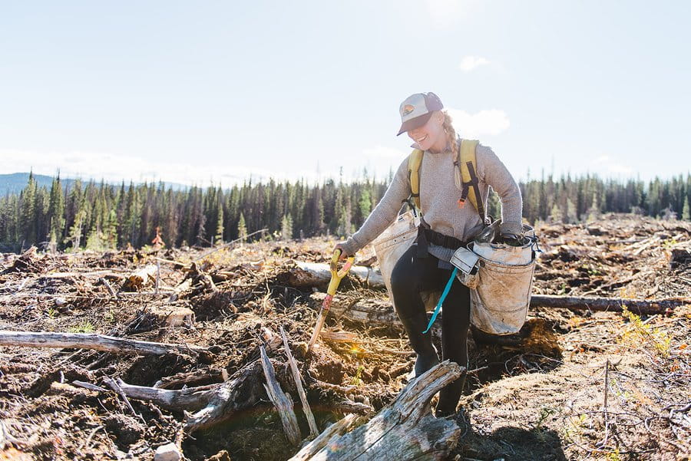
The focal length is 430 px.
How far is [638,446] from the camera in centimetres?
231

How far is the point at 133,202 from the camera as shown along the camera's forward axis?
66.9 m

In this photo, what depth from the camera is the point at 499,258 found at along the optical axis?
2.85 meters

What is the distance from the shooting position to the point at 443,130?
3.04m

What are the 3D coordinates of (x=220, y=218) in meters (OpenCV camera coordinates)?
(-18.34, -1.81, 63.28)

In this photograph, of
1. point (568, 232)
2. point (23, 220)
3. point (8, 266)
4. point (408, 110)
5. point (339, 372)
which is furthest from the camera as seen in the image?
point (23, 220)

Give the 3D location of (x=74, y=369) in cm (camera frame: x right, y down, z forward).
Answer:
(-195, 100, 310)

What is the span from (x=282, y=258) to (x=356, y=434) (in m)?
6.96

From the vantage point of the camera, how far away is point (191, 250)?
66.3 feet

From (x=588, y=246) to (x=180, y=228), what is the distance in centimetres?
6230

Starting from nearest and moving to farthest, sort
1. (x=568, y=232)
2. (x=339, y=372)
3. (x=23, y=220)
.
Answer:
1. (x=339, y=372)
2. (x=568, y=232)
3. (x=23, y=220)

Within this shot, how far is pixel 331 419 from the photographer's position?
10.2ft

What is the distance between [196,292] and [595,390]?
5347 millimetres

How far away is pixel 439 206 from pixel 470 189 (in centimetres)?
24

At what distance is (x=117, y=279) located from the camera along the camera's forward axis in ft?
26.4

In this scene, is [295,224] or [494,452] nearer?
[494,452]

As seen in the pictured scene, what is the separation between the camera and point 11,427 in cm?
226

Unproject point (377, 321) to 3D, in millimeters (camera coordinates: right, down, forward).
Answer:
(358, 1018, 4840)

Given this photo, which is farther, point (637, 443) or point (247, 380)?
point (247, 380)

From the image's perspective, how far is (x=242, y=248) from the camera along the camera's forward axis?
48.8 feet

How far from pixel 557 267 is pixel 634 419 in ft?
24.9

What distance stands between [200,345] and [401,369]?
185 cm

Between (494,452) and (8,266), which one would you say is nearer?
(494,452)
